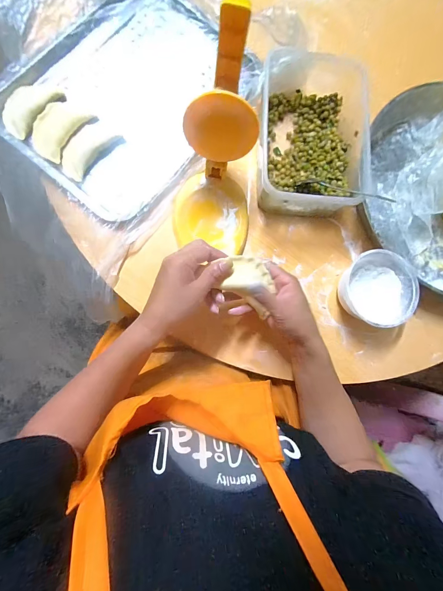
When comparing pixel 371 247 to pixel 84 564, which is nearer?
pixel 84 564

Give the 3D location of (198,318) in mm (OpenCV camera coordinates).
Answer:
(-35, 36, 418)

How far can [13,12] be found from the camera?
406 mm

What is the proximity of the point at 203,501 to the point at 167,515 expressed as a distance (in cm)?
2.9

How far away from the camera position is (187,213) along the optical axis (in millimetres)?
421

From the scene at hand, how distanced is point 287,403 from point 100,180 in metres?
0.48

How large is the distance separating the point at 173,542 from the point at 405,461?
943mm

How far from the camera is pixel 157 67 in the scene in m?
0.47

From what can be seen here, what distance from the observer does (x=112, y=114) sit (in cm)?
45.7

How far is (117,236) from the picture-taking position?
0.40 meters

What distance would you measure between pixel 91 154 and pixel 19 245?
0.81m

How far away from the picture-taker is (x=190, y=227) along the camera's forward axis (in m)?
0.42

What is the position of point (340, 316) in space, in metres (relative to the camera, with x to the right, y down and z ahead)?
(0.197, 0.034, 0.440)

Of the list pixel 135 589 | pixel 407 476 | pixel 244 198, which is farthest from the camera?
pixel 407 476

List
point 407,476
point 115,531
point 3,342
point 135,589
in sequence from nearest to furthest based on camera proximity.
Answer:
1. point 135,589
2. point 115,531
3. point 407,476
4. point 3,342

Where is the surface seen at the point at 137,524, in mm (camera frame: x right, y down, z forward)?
(-57, 154, 178)

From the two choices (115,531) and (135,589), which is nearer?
(135,589)

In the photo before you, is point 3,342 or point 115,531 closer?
point 115,531

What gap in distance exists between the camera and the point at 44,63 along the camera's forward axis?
42.9 centimetres

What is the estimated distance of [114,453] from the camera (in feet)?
0.73

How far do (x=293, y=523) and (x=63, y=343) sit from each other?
1155mm

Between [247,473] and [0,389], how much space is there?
3.933ft

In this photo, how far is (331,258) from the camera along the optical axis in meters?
0.46
